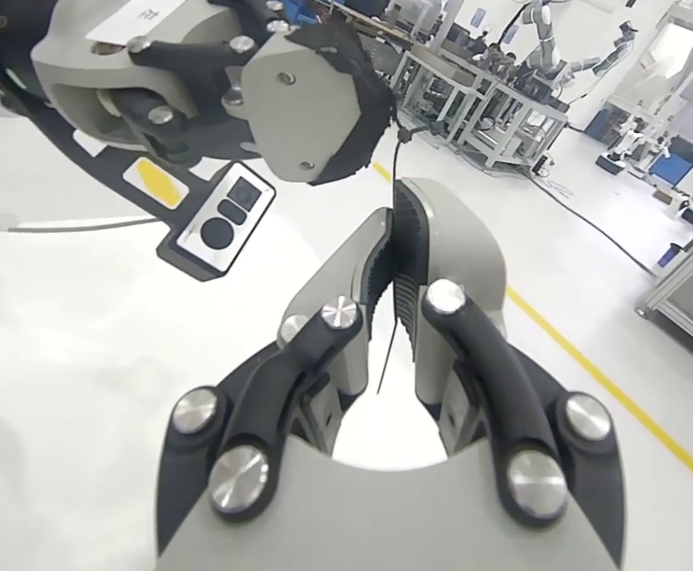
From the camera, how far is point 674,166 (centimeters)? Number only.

513.7

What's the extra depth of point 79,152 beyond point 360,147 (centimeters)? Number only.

6.0

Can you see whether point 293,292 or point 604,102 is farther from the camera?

point 604,102

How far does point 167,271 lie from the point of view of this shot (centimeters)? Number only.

47.8

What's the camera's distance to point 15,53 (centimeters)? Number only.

14.5

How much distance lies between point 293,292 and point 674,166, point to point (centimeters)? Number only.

706.5

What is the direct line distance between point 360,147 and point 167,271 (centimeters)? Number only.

39.5

